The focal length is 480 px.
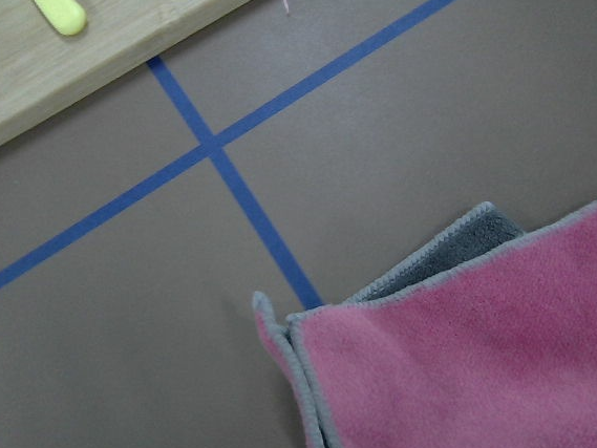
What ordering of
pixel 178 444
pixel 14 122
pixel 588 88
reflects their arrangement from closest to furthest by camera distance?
pixel 178 444
pixel 588 88
pixel 14 122

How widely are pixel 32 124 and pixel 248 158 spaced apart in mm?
150

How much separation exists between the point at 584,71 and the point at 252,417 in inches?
10.24

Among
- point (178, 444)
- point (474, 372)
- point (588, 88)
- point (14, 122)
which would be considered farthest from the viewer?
point (14, 122)

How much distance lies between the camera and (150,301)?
269mm

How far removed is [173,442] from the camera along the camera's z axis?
242 mm

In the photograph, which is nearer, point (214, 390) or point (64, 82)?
point (214, 390)

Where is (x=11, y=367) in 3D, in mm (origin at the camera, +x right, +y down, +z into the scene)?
(-162, 81, 269)

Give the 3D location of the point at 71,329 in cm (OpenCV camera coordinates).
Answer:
(-12.8, 6.0, 27.1)

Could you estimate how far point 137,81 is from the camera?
12.63 inches

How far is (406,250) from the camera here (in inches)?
10.10

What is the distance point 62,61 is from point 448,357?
29.3 centimetres

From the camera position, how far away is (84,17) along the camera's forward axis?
318 mm

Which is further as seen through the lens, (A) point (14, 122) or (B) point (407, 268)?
(A) point (14, 122)

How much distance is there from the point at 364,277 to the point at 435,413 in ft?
0.246

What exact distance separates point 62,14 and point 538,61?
0.298 metres

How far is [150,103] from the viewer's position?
313 mm

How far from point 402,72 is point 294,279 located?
14.0 cm

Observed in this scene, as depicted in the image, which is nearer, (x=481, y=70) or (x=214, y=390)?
(x=214, y=390)

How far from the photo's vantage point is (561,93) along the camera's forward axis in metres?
0.272

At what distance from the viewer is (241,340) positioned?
0.254 meters

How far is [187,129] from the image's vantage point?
0.993ft

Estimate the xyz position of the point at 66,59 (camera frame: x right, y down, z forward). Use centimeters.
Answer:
(-15.1, -10.7, 31.5)
